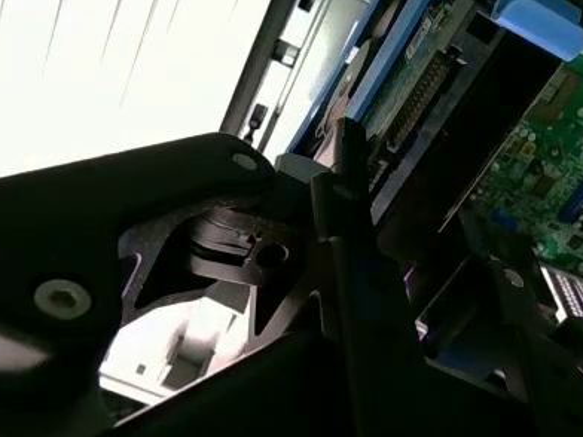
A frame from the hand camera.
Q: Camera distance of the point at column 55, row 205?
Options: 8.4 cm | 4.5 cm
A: 8.4 cm
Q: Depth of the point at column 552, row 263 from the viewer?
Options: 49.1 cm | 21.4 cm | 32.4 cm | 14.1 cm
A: 49.1 cm
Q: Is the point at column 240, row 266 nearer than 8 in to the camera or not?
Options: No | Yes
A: Yes
